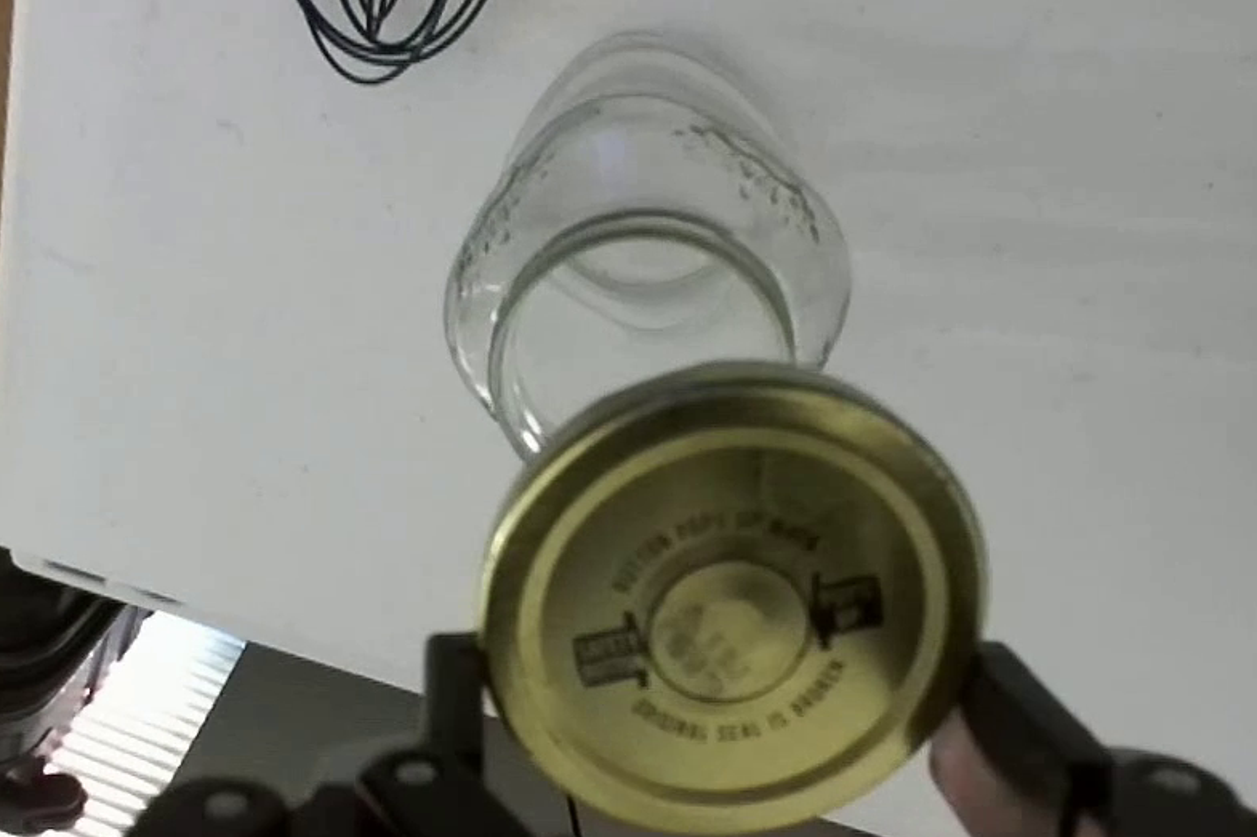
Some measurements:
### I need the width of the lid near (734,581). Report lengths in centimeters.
Probably around 6.4 cm.

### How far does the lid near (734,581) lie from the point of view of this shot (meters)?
The lid near (734,581) sits about 0.149 m away.

